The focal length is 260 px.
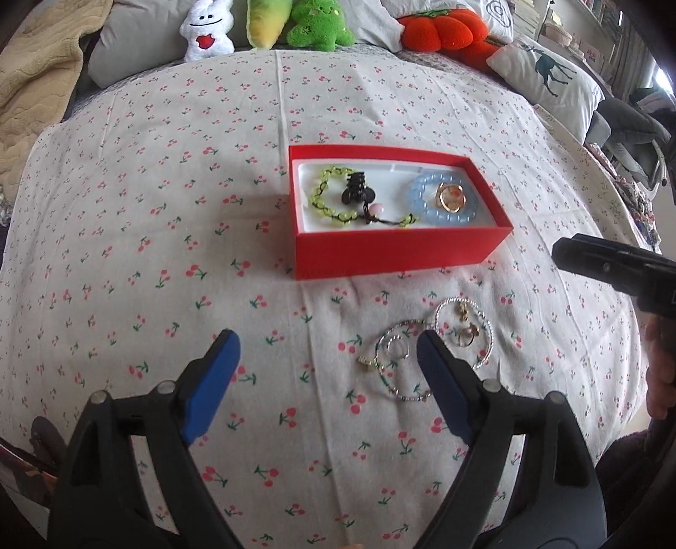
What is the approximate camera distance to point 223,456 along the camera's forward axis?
0.12 m

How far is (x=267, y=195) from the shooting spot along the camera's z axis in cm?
22.2

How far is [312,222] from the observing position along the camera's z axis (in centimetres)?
17.4

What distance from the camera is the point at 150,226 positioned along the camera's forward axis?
19.0 cm

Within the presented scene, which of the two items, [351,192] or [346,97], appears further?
[346,97]

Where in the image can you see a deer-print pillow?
[549, 79]

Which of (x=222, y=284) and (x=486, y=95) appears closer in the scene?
(x=222, y=284)

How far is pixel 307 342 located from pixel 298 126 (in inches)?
9.56

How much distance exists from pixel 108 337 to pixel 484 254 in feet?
1.07

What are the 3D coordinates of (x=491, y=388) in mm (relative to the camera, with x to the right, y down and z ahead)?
(51, 38, 69)

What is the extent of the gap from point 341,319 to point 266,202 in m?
0.12

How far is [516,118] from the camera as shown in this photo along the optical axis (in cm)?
38.2

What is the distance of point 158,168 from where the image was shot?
22.1 cm

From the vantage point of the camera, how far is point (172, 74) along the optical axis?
0.862 ft

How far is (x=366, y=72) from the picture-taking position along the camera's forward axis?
331 millimetres

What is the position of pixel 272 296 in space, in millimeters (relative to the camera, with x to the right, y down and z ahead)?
(-46, 16, 180)

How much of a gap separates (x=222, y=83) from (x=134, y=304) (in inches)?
13.17
